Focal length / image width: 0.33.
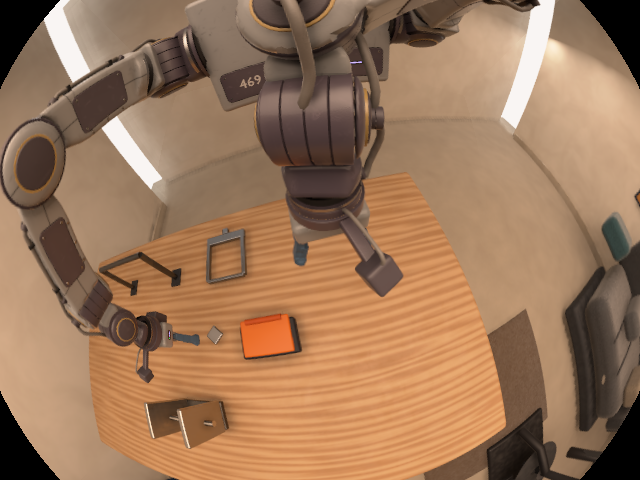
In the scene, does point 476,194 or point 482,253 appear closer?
point 482,253

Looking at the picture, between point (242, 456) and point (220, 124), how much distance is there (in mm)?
2398

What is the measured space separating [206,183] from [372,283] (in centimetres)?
229.3

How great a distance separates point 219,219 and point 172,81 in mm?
512

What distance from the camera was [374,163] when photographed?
1817 mm

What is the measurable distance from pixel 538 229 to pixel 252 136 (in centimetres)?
309.0

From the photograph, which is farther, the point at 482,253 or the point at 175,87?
the point at 482,253

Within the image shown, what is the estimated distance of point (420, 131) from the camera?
6.695ft

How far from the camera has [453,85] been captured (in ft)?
5.71

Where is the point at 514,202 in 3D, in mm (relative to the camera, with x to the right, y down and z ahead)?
(1910, -368, 1454)

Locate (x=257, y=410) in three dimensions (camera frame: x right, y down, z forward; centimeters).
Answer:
(-14.9, 40.7, 38.0)

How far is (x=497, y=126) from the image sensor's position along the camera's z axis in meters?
2.12

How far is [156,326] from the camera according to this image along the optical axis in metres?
0.28

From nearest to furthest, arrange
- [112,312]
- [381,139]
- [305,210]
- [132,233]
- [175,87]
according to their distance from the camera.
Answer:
[381,139], [305,210], [112,312], [175,87], [132,233]

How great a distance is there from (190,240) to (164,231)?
5.080ft

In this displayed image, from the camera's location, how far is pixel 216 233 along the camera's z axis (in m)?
0.64

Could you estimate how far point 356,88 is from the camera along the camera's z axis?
90 millimetres

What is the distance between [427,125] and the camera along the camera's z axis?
210.3 cm

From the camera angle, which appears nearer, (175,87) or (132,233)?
(175,87)

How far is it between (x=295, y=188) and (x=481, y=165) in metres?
2.46

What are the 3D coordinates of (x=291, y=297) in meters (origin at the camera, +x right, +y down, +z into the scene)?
(-0.071, 0.144, 0.517)

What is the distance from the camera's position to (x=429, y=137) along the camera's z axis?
1.98 m

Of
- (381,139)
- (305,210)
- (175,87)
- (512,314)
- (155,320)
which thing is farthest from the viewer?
(512,314)
